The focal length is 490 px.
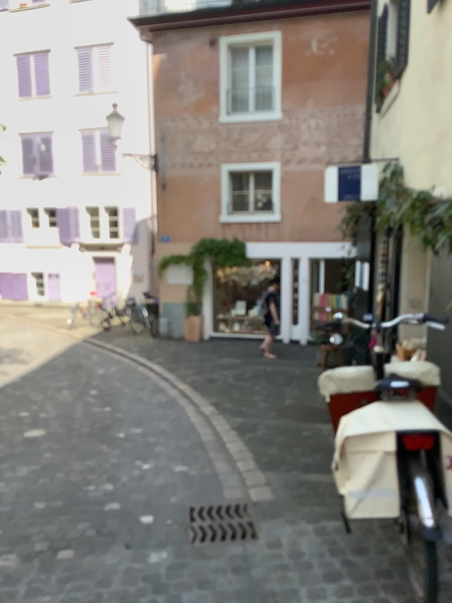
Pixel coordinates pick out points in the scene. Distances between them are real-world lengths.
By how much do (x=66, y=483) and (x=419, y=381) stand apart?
2550 millimetres

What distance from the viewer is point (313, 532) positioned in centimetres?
262

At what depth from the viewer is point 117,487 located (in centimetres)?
333

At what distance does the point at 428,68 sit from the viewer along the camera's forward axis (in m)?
4.17

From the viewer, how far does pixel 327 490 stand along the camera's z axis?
3109 millimetres

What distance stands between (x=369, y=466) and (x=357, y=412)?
0.26 metres

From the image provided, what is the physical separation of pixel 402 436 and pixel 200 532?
4.61 ft

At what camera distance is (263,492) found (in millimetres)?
3164

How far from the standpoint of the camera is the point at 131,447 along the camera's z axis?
13.7ft

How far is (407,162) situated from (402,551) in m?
3.57

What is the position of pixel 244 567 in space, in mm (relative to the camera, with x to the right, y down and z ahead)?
(85, 1279, 2344)

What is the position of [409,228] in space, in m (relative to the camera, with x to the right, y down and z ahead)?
(1.30, -0.51, 3.48)

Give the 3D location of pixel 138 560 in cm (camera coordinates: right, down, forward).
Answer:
(-44, 130, 244)

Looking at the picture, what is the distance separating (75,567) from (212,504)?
918 millimetres

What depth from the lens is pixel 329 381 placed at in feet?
9.71

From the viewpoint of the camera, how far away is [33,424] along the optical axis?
4926mm

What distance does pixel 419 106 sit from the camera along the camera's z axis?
441 cm
